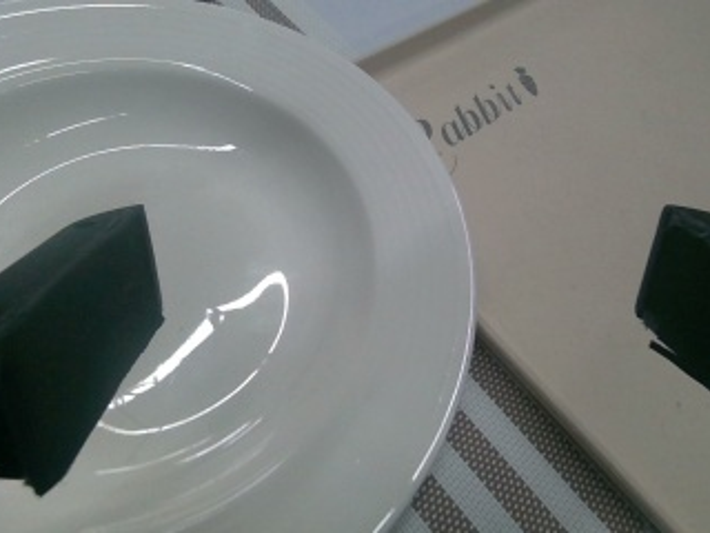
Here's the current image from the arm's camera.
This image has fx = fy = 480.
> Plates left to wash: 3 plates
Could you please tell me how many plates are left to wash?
There are 3 plates left to wash.
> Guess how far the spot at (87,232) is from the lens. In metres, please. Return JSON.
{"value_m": 0.074}
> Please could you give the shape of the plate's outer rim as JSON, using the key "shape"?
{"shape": "round"}
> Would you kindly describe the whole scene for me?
A shiny white plate sits on the left, next to a flat beige object with dark lettering on it. Beneath them is a striped brown and whitish woven surface. The dark gripper fingers reach in from the left and right edges.
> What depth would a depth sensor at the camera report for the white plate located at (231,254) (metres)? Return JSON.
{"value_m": 0.172}
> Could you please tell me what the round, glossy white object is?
A white plate
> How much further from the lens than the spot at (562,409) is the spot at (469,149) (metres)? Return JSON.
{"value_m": 0.052}
